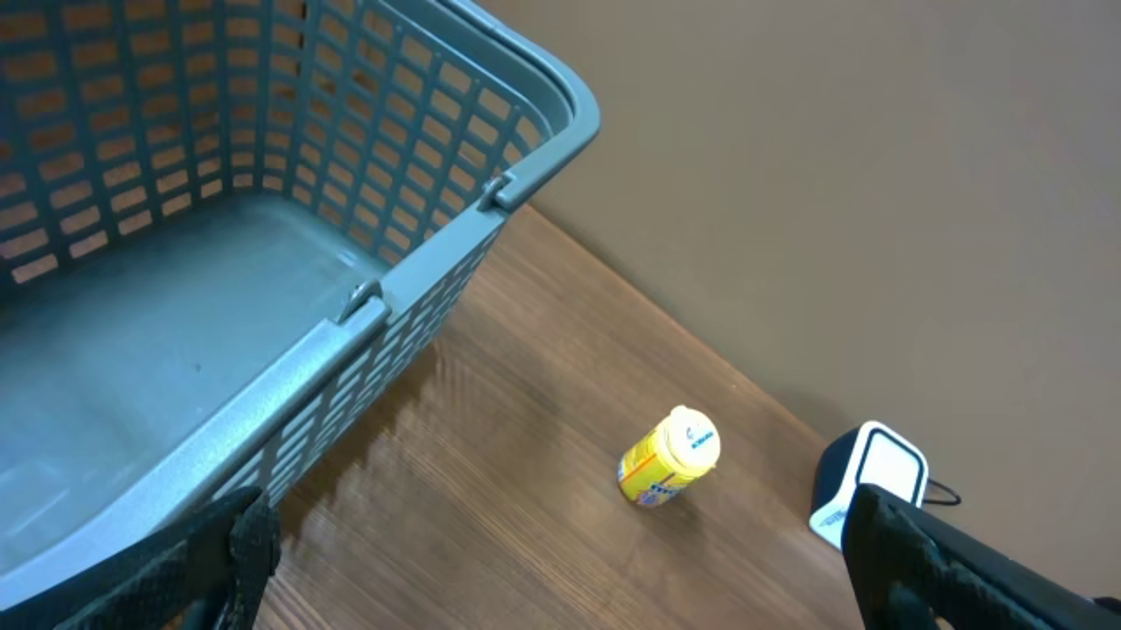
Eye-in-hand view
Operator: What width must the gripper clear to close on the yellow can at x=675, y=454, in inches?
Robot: 2.1 inches
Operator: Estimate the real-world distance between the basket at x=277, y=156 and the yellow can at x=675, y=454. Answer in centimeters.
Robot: 43.6 centimeters
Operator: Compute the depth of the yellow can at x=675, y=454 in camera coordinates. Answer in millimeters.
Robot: 471 millimeters
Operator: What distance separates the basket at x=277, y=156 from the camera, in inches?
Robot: 20.0 inches
